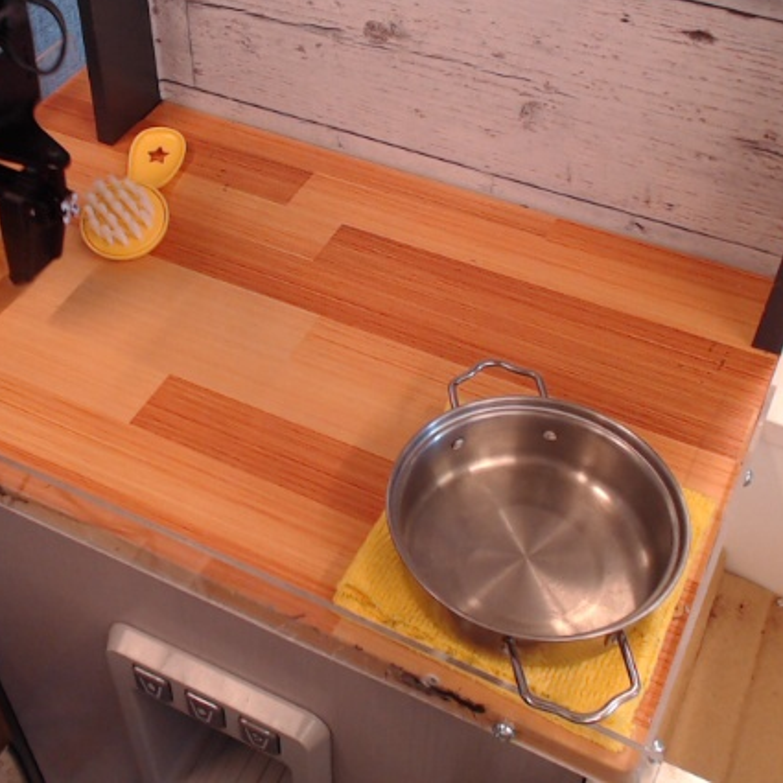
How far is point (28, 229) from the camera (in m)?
0.449
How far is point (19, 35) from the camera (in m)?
0.440
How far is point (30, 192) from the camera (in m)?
0.441
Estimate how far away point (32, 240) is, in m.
0.454
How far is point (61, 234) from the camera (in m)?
0.479
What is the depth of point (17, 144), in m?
0.438
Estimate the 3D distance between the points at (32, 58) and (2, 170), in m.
0.047
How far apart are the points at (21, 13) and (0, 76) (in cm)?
2.5
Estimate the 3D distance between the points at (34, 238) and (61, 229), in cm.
2.5
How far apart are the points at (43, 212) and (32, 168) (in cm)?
1.8
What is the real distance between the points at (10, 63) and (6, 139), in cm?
3.0
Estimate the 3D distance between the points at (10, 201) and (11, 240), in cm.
2.1
